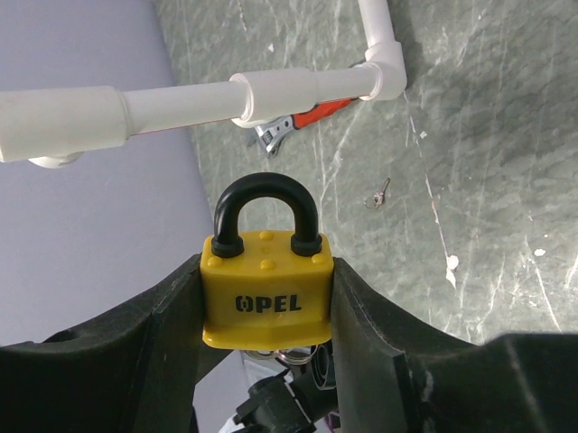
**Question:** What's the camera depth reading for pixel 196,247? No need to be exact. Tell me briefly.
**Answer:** It's roughly 31 in from the lens.

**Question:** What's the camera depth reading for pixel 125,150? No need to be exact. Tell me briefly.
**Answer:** It's roughly 29 in from the lens.

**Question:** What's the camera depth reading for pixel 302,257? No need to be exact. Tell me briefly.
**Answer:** It's roughly 5 in from the lens.

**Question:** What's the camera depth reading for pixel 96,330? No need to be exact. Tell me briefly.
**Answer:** It's roughly 3 in from the lens.

